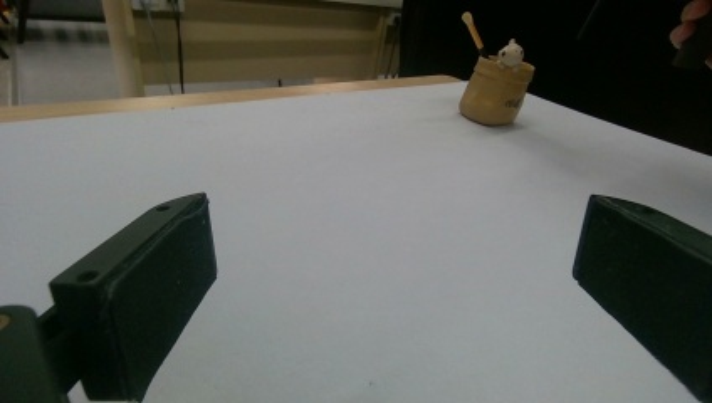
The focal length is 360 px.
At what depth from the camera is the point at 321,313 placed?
0.622ft

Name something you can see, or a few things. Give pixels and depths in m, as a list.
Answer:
- pot (494,91): 0.459 m

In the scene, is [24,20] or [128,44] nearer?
[128,44]

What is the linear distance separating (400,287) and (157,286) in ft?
0.53

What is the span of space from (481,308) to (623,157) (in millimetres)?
382

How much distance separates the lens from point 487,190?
328 mm

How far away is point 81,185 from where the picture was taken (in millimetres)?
247

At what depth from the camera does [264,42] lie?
158.4 centimetres

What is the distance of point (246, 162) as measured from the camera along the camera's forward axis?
309 millimetres

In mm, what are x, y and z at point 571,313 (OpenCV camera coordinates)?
(129, 67, 214)

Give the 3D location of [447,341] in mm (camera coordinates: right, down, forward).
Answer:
(48, 72, 185)

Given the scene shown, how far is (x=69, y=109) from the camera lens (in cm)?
37.8

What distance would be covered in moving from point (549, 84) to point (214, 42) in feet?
4.10

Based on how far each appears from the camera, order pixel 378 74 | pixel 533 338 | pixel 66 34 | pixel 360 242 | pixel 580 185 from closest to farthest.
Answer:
pixel 533 338
pixel 360 242
pixel 580 185
pixel 378 74
pixel 66 34

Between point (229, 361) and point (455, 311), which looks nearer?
point (229, 361)

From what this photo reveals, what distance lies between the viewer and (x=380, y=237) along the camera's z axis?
0.25 metres

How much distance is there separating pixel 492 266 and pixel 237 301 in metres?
0.16

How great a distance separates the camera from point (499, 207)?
306 mm
